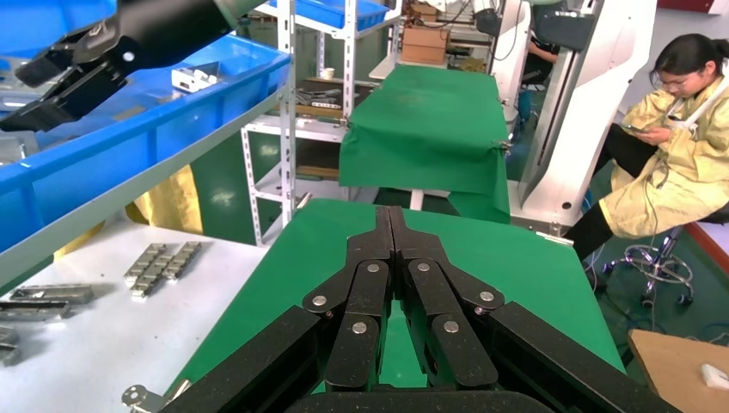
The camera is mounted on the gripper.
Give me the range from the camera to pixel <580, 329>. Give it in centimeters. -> 48.9 cm
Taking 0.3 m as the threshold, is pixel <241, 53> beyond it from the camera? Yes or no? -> yes
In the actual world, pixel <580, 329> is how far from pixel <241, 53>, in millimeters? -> 614 mm
